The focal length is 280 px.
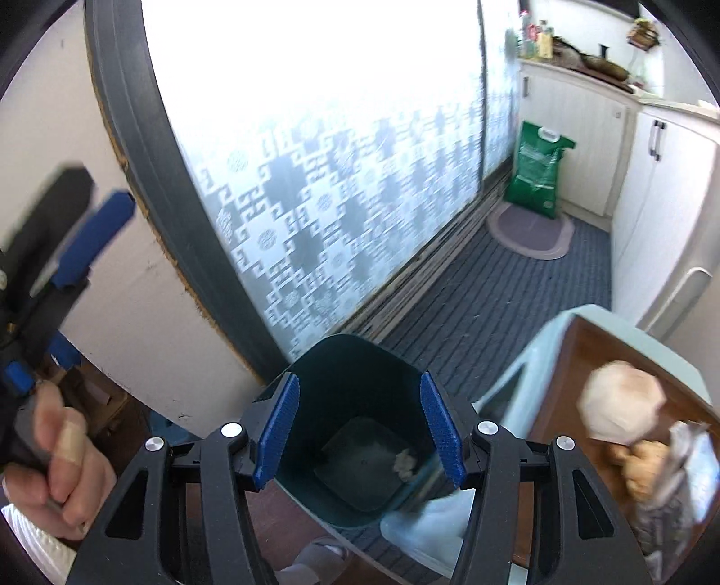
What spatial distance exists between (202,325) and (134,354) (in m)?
0.090

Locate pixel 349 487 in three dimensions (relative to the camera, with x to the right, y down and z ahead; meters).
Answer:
(-0.019, 0.369, 0.466)

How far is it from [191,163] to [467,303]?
74.0 cm

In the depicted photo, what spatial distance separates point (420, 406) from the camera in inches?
15.40

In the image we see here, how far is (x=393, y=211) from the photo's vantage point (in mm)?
550

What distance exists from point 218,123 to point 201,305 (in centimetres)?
20.7

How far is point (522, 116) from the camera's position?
2.914 feet

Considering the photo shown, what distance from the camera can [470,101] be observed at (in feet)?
1.922

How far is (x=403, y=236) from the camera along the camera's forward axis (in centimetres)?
62.6

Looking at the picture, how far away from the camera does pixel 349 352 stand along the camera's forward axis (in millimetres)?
407

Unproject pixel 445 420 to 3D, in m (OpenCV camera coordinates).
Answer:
(0.029, 0.040, 0.085)

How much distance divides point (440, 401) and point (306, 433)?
44.2cm

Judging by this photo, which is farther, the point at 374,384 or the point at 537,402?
the point at 374,384

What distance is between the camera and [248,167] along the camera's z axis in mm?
278

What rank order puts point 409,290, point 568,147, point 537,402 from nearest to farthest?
point 537,402
point 409,290
point 568,147

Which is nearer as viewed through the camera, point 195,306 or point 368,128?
point 195,306

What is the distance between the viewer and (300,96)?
0.896 ft
